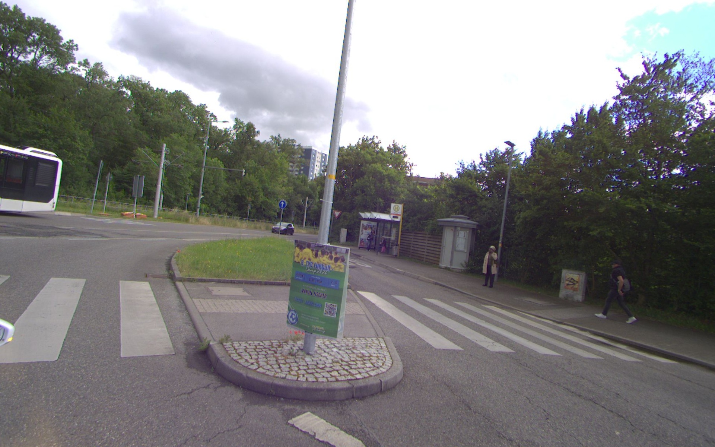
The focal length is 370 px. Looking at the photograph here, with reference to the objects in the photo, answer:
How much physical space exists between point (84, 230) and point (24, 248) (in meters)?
6.96

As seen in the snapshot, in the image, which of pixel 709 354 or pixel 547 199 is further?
pixel 547 199

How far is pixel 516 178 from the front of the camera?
1892cm

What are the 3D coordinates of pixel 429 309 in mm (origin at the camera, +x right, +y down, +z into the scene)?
(1699, 1764, 8904)

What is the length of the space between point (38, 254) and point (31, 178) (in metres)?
11.4

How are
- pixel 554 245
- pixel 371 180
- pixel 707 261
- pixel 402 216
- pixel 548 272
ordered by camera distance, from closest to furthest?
pixel 707 261, pixel 554 245, pixel 548 272, pixel 402 216, pixel 371 180

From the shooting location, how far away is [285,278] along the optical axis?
9.02m

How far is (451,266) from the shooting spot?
60.7ft

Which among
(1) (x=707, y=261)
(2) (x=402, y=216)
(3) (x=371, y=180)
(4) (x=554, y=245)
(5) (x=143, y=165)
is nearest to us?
(1) (x=707, y=261)

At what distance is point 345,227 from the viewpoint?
35035mm

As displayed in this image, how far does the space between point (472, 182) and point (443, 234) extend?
3250mm

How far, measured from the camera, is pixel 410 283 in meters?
13.5

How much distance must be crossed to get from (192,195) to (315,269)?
66.9 metres

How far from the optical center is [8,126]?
2022 inches

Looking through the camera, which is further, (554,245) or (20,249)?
(554,245)

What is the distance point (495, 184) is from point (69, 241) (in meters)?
18.8

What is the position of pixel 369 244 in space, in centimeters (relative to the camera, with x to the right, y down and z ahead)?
(82, 78, 2803)

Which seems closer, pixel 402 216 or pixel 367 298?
pixel 367 298

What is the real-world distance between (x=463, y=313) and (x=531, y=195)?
7971 mm

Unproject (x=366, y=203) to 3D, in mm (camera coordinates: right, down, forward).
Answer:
(726, -2744, 34652)

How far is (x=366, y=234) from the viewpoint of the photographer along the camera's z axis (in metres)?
28.9

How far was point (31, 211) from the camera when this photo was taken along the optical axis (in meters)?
16.8

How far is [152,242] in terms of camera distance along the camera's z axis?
47.3 ft
